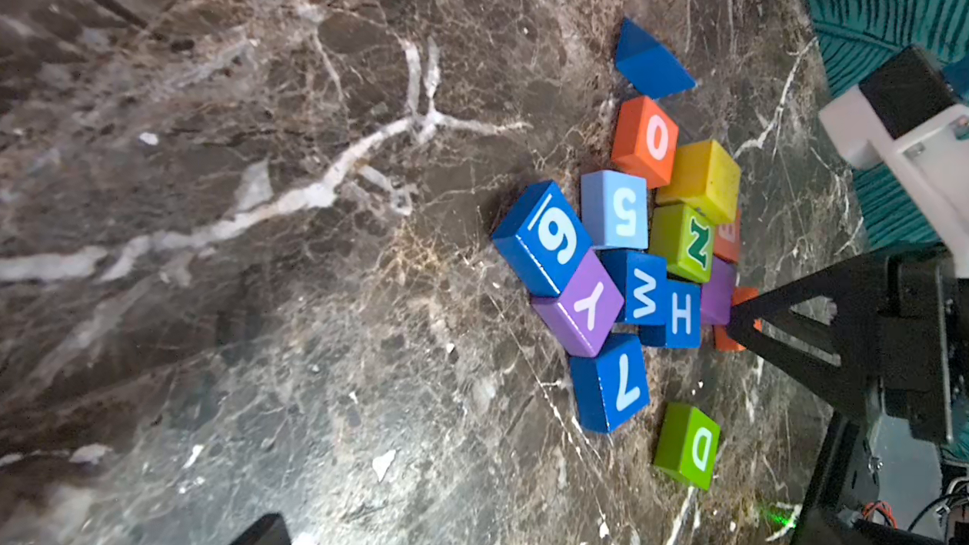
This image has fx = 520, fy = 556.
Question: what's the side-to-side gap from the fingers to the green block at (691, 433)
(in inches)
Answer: right by 2.7in

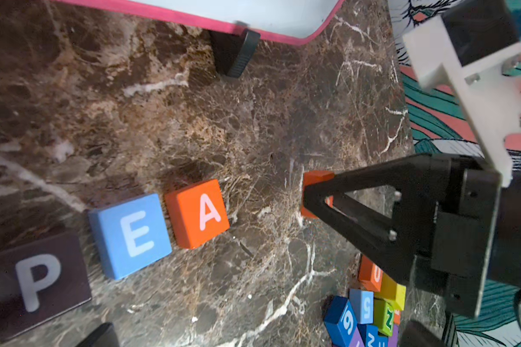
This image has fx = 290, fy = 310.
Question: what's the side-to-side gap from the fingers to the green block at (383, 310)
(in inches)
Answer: right by 5.5in

